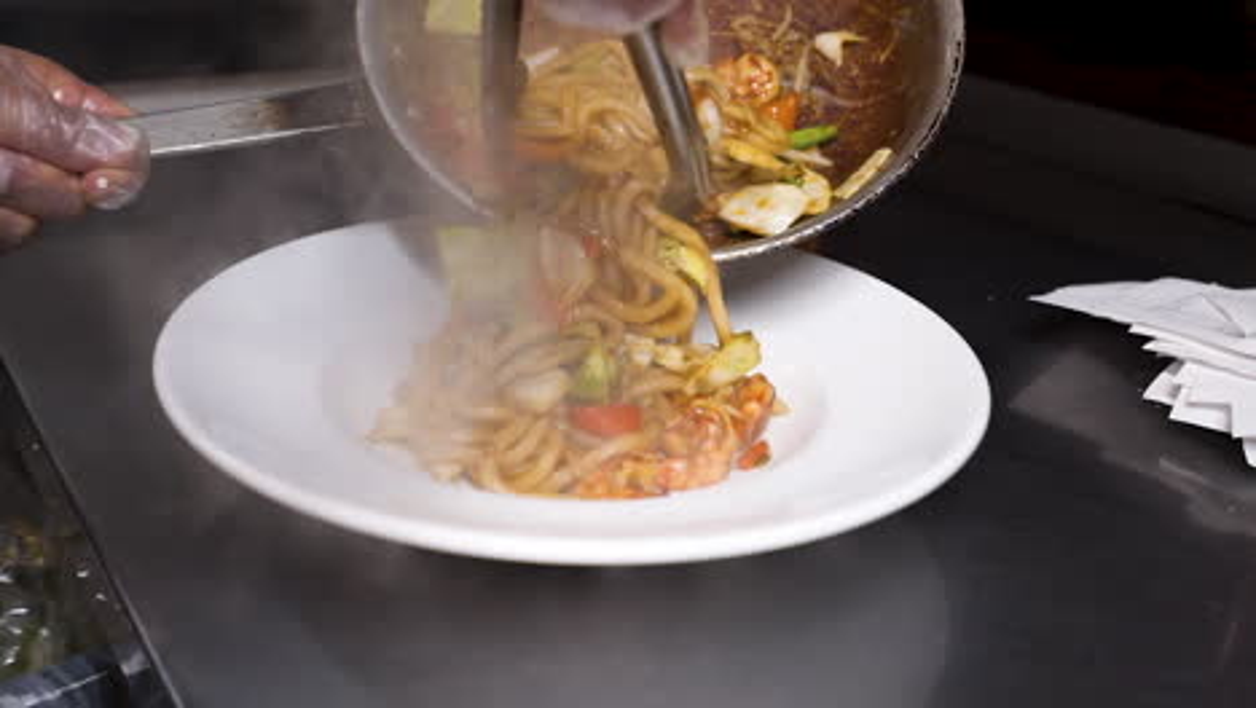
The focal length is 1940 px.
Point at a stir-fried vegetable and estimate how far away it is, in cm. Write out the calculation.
Location: (766, 207)
Edges: (720, 213), (809, 202)
Apparent span = sqrt((809 - 720)**2 + (213 - 202)**2) = 90 px
True span ~ 3.5 cm
Depth = focal length * true span / apparent span = 1940 * 3.5 / 90 = 75.4 cm
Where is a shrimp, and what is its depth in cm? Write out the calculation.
Location: (691, 446)
Edges: (583, 497), (774, 400)
Apparent span = sqrt((774 - 583)**2 + (497 - 400)**2) = 214 px
True span ~ 7.6 cm
Depth = focal length * true span / apparent span = 1940 * 7.6 / 214 = 68.9 cm
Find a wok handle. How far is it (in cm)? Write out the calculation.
Location: (242, 111)
Edges: (130, 119), (363, 100)
Apparent span = sqrt((363 - 130)**2 + (119 - 100)**2) = 234 px
True span ~ 8.7 cm
Depth = focal length * true span / apparent span = 1940 * 8.7 / 234 = 72.1 cm
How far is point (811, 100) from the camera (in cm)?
85.5
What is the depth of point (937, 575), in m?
0.663
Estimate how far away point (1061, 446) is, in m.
0.743
